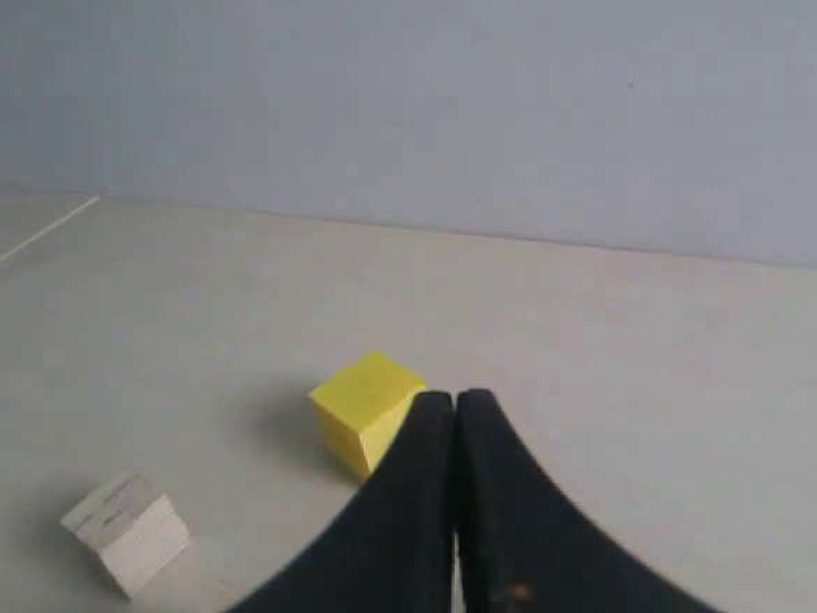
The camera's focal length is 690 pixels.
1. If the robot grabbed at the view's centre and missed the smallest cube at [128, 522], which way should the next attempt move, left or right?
Left
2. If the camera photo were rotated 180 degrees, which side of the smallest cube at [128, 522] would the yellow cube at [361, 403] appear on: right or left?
Left
